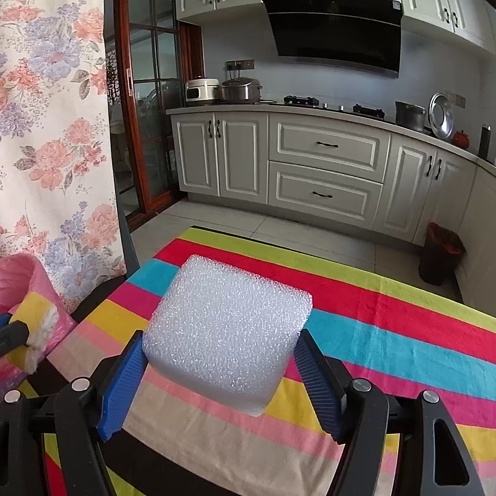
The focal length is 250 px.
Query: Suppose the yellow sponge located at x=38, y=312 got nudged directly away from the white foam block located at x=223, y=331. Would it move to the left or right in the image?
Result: left
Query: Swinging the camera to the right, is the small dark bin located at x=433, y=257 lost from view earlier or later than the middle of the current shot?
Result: later
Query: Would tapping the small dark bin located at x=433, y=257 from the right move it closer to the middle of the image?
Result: yes
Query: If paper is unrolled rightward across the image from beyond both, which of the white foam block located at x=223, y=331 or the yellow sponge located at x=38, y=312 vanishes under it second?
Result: the white foam block
